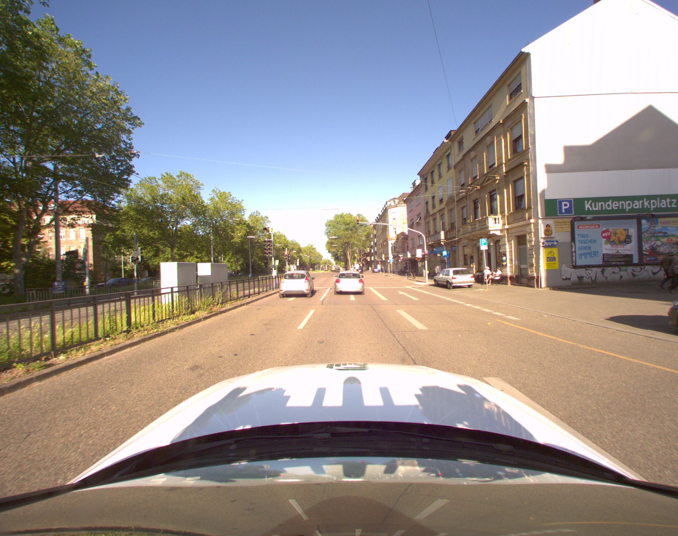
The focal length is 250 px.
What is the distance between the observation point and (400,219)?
2293 inches

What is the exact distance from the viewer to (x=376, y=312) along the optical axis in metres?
8.87

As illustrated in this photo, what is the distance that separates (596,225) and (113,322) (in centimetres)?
2225

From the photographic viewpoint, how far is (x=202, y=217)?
44.4 metres

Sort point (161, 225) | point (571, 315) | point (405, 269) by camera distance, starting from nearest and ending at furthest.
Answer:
point (571, 315), point (161, 225), point (405, 269)

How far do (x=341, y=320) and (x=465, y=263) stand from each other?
2065cm

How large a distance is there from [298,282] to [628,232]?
19.2m

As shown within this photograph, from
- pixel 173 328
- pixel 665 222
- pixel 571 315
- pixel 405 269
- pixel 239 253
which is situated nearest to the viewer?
pixel 173 328

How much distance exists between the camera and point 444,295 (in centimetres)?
1420

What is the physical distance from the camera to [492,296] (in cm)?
1316

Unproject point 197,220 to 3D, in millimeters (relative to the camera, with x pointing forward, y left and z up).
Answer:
(41917, 24108, 7476)

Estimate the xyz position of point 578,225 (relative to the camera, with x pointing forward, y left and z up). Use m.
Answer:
(14.83, -13.73, 2.34)

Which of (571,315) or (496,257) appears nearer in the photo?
(571,315)

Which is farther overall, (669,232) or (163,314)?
(669,232)

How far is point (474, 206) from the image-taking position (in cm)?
2191

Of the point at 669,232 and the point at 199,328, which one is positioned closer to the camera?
the point at 199,328

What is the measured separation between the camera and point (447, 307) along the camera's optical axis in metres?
9.96

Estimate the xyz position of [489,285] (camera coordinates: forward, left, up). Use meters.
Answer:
(17.98, -10.32, -1.34)

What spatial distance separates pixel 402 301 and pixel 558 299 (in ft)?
21.5

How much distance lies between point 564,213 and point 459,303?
9.89 meters

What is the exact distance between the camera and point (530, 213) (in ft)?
51.3

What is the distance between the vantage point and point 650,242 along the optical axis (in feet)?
48.5

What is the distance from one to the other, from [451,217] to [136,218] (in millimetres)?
40914
